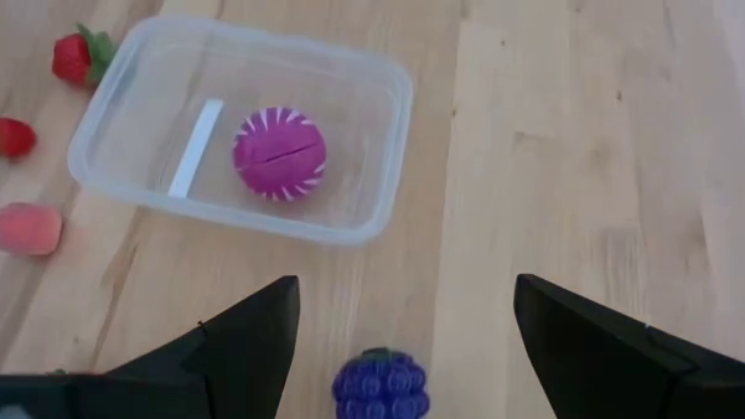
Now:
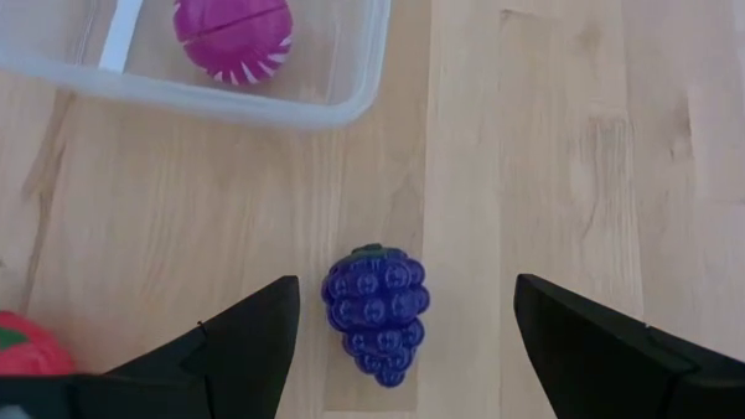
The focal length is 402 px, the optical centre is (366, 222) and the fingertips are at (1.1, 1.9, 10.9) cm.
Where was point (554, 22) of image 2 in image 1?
[567, 144]
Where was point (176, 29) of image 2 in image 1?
[234, 158]
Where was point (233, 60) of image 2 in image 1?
[276, 185]
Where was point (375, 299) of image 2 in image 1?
[376, 401]
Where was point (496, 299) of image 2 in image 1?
[503, 387]
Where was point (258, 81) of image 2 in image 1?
[294, 198]
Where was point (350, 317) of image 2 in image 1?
[354, 416]
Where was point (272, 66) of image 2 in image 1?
[306, 188]
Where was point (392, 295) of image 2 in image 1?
[393, 398]
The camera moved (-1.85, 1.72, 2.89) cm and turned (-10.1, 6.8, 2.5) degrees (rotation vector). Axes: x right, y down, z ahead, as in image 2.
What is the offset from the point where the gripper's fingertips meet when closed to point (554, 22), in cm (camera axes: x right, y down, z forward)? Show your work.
Same point in image 1: (567, 144)
Lens distortion: small
Without the rotation = (567, 144) rotated by (10.1, -6.8, -2.5) degrees = (514, 65)
Parallax in y = 65 - 22 = 43 px
Pixels from centre = 65 - 222 = -157 px
Depth = (focal length · move down - pixels from centre · move ahead) / parallax = (402 · 1.72 - (-157) · 2.89) / 43 = (691.44 - (-453.73)) / 43 = 1145.17 / 43 = 26.6 cm
Right of the camera ≈ 12.5 cm
Down from the camera ≈ -13.4 cm
Offset = (right, down, depth) - fingertips = (12.5, -13.4, 26.6) - (1.1, 1.9, 10.9) = (11.4, -15.3, 15.7) cm
Would closing now pinch that exact spot? no
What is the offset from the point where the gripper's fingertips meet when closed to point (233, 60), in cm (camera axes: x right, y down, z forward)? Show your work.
Same point in image 1: (276, 185)
Lens distortion: small
Without the rotation = (276, 185) rotated by (10.1, -6.8, -2.5) degrees = (217, 114)
Parallax in y = 114 - 60 = 54 px
Pixels from centre = 114 - 222 = -108 px
Depth = (focal length · move down - pixels from centre · move ahead) / parallax = (402 · 1.72 - (-108) · 2.89) / 54 = (691.44 - (-312.12)) / 54 = 1003.56 / 54 = 18.6 cm
Right of the camera = (x - centre x) · depth / focal length = (233 - 366) · 18.6 / 402 = -6.2 cm
Down from the camera = (y - centre y) · depth / focal length = (60 - 222) · 18.6 / 402 = -7.5 cm
Offset = (right, down, depth) - fingertips = (-6.2, -7.5, 18.6) - (1.1, 1.9, 10.9) = (-7.3, -9.4, 7.7) cm
Would closing now pinch that exact spot? no
